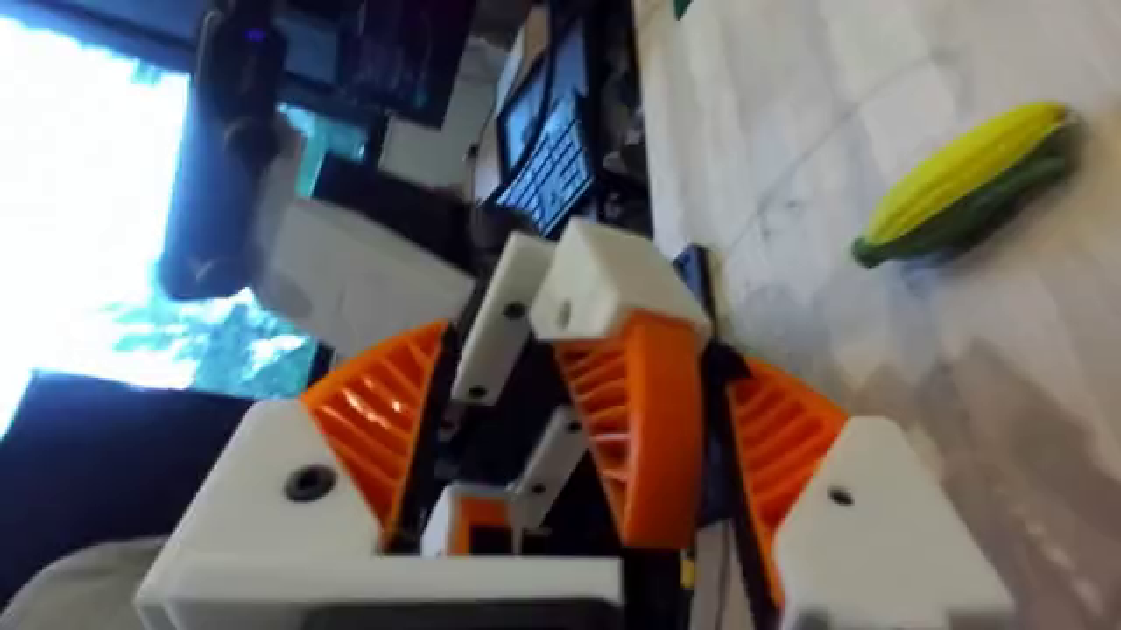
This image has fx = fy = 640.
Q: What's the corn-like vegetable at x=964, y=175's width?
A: Maybe 41mm.
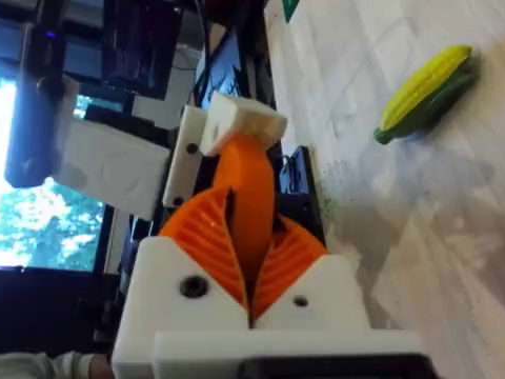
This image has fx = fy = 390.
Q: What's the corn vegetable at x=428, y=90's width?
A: Maybe 39mm.
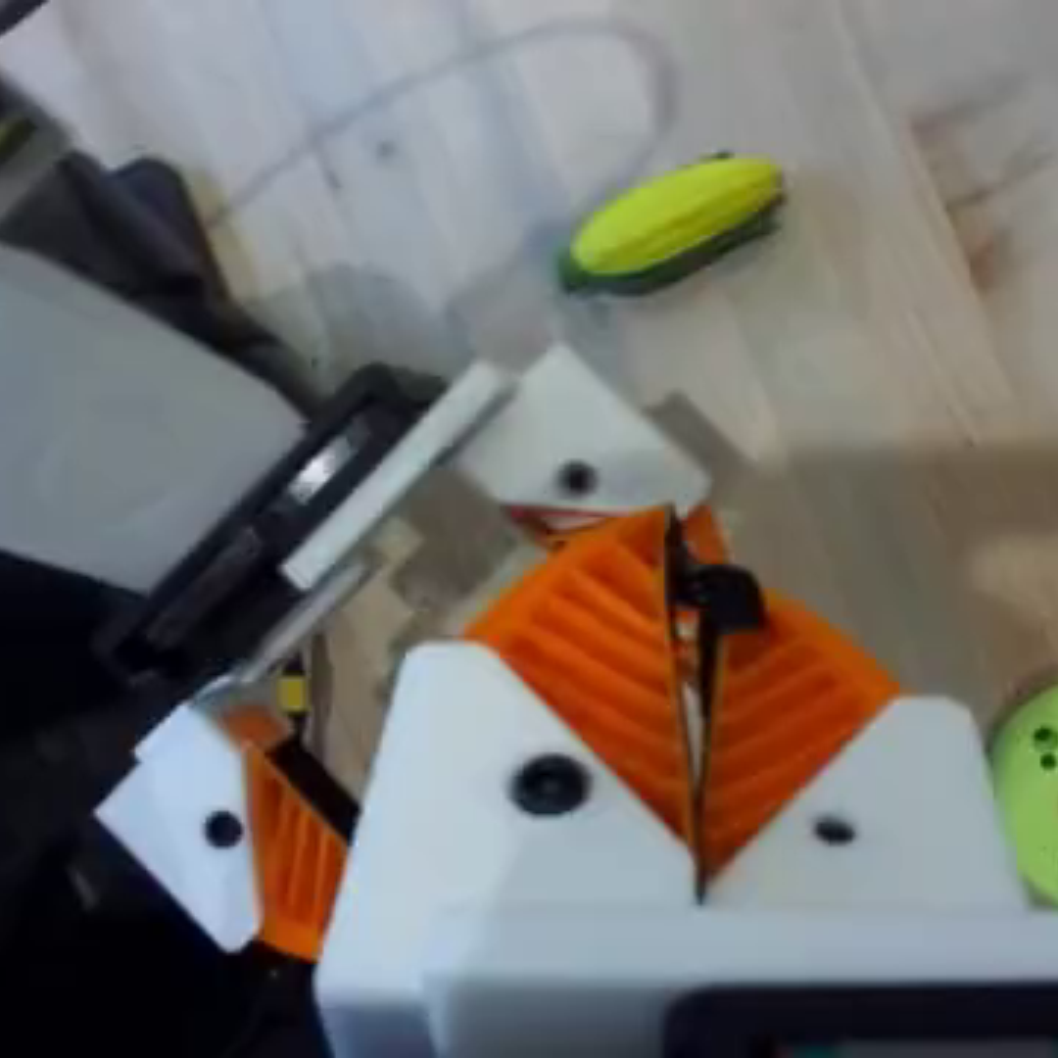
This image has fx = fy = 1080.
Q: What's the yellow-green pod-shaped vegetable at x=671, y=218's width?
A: Maybe 39mm.
